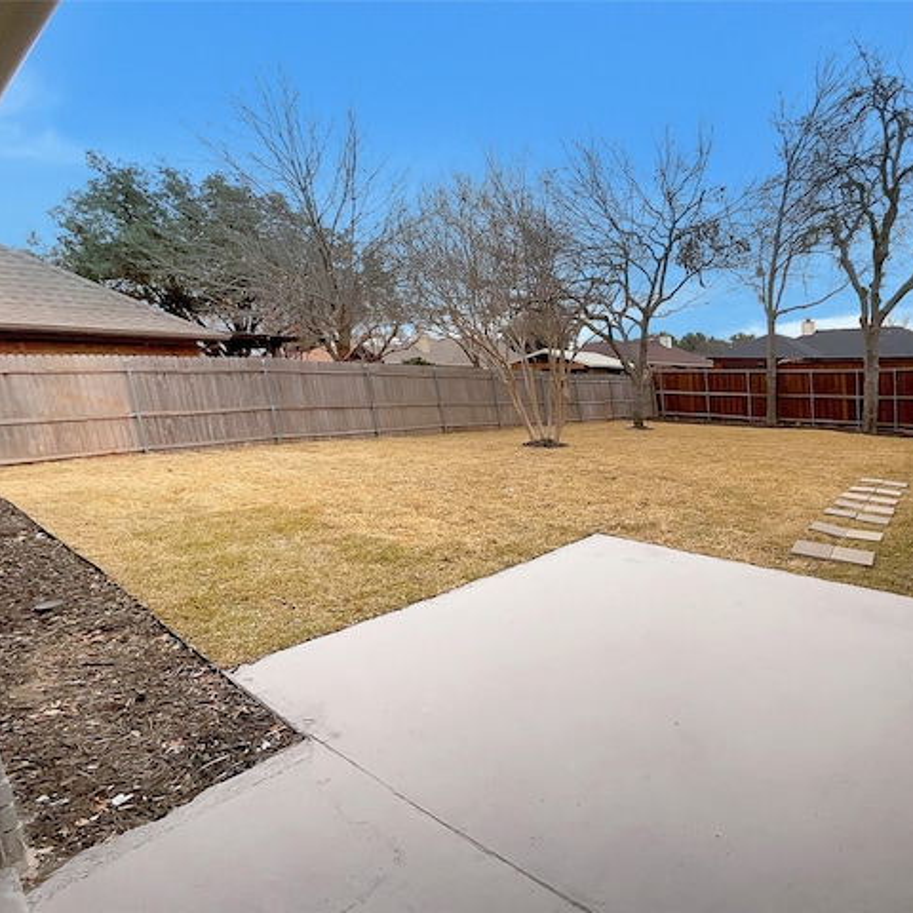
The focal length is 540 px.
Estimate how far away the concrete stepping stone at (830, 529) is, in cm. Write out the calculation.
Edge pixels: (810, 524), (849, 534)
Physical span ≈ 32.0 cm
Span in the image = √((849 - 810)² + (534 - 524)²) = 40 px
Depth = focal length × physical span / span in the image = 540 × 32.0 / 40 = 432.0 cm
